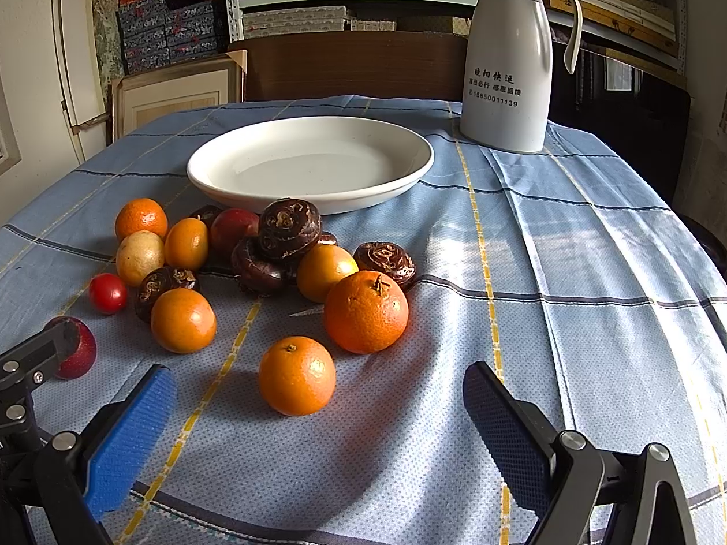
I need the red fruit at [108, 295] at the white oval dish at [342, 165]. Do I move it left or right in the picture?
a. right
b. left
a

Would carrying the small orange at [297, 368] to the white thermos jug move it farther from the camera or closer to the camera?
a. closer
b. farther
b

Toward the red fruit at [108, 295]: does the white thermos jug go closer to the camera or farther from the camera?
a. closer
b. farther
a

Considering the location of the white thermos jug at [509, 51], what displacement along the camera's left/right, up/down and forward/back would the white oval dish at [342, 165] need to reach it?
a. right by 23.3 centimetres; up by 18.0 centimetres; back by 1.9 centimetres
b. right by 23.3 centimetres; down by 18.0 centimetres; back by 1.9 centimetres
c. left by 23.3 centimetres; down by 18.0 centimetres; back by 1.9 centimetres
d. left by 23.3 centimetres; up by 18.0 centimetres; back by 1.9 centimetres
a

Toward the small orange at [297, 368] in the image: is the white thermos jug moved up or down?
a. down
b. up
a

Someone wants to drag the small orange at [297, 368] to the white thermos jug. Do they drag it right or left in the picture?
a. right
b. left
a

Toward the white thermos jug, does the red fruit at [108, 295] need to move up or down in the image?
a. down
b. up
b

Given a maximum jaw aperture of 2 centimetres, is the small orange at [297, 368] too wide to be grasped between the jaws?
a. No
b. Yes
b

